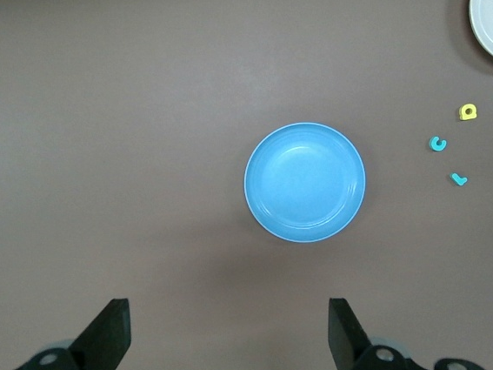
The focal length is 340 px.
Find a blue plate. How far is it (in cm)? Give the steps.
Location: (305, 169)
Edges: (244, 182), (364, 182)
Apparent span = 364 − 244 = 120 px
Physical span ≈ 19.6 cm
Depth = focal length × physical span / apparent span = 340 × 19.6 / 120 = 55.5 cm
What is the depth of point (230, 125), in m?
0.563
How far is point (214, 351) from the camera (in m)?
0.608
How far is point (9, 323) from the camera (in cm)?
60.6
